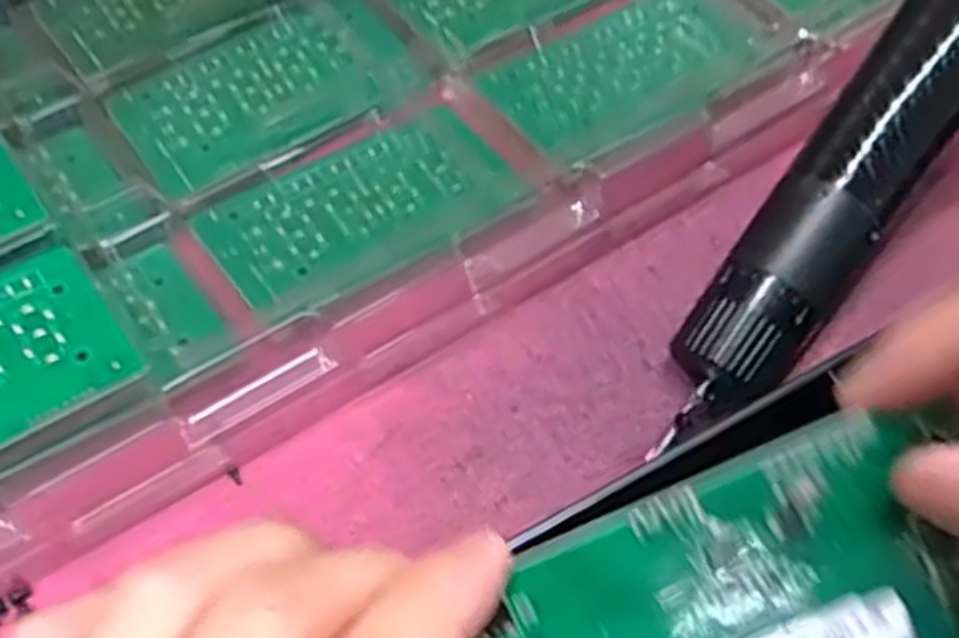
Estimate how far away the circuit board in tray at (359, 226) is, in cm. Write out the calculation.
Edges: (226, 276), (498, 157)
Real span ~ 10.1 cm
Span in pixels = sqrt((498 - 226)**2 + (276 - 157)**2) = 297 px
Focal length ~ 980 px
Distance from the camera = focal length * real span / span in pixels = 980 * 10.1 / 297 = 33.3 cm
